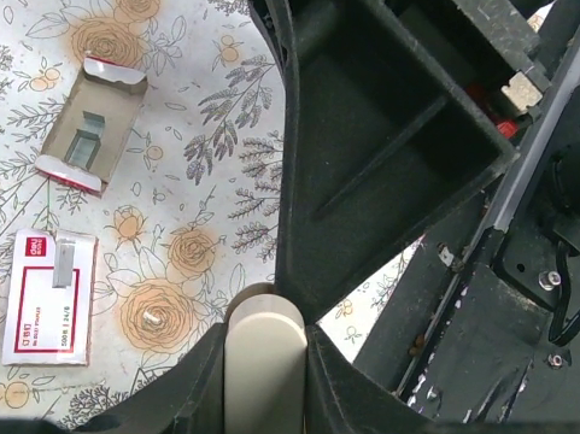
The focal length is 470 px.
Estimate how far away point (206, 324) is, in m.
0.261
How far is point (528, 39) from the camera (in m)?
0.117
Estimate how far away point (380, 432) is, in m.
0.070
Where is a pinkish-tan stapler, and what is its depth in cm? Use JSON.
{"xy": [264, 414], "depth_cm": 12.0}
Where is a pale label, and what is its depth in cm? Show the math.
Pixel: (52, 299)
Opposite edges: (44, 364), (54, 239)
Span in pixels = √((54 - 44)² + (364 - 239)²) = 125 px
True span ≈ 6.2 cm
Distance = focal length × true span / span in pixels = 470 × 6.2 / 125 = 23.3 cm
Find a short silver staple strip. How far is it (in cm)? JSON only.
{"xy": [66, 263], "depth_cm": 23.5}
